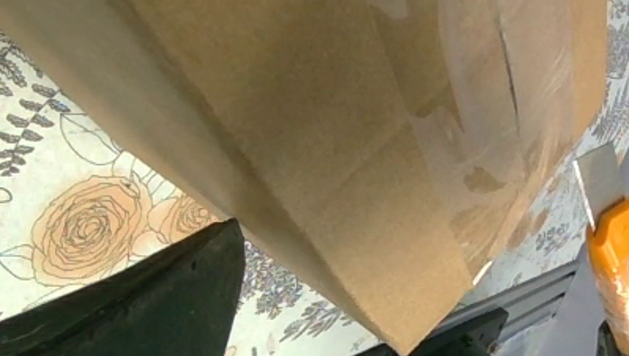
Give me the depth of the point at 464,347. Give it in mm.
531 millimeters
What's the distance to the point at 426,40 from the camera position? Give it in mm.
103 millimeters
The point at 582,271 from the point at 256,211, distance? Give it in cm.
75.6 centimeters
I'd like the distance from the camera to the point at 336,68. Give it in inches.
3.6 inches
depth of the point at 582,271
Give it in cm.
78.2 centimeters
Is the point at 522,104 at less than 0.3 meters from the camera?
Yes
